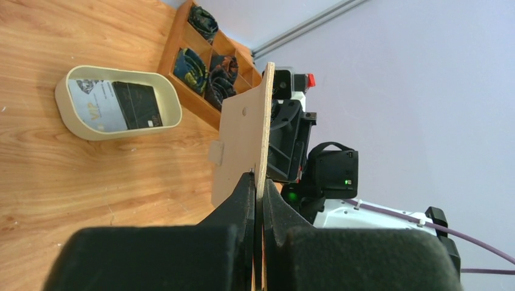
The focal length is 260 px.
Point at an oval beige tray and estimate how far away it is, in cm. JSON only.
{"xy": [82, 72], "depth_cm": 37.3}
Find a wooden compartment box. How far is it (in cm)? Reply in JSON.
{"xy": [184, 39], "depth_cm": 57.9}
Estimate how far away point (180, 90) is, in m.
0.520
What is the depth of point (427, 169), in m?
0.752
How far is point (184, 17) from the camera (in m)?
0.581
